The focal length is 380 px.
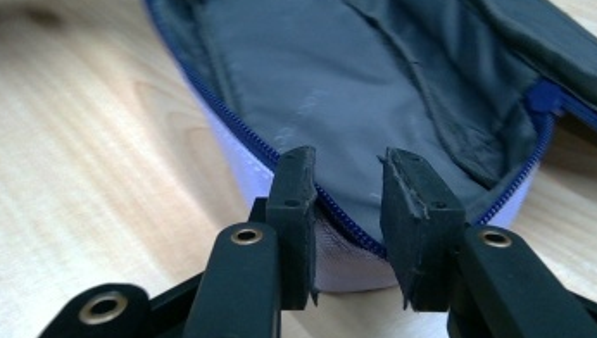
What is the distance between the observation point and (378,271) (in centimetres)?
10.1

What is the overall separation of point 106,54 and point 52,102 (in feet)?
0.131

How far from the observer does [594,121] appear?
0.491 ft

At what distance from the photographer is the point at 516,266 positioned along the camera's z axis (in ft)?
0.202

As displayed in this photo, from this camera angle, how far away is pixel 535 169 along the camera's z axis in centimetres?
15.4

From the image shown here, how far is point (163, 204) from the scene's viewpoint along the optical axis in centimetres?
15.3

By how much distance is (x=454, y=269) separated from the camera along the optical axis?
0.073 m

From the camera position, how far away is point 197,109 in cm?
18.3

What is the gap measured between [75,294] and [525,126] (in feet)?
0.616

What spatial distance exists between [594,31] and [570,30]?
0.224 ft

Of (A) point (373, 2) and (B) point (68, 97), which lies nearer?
(B) point (68, 97)

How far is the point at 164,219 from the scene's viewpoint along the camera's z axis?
149 mm

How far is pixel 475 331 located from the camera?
64 millimetres

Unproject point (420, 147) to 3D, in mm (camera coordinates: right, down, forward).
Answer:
(54, -10, 164)

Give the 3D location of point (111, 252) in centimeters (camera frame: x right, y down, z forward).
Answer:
(-6.9, 3.1, 14.2)

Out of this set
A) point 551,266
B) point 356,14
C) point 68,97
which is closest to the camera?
point 551,266

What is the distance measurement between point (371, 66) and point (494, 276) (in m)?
0.154

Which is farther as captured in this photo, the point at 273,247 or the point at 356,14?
the point at 356,14

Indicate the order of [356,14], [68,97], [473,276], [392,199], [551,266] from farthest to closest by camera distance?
[356,14], [68,97], [551,266], [392,199], [473,276]

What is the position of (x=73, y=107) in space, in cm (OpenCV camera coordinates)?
(-10.9, -3.0, 18.7)

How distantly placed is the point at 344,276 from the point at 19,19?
24.8 centimetres

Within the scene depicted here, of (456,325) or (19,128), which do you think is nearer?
(456,325)

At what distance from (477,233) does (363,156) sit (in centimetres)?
9.4
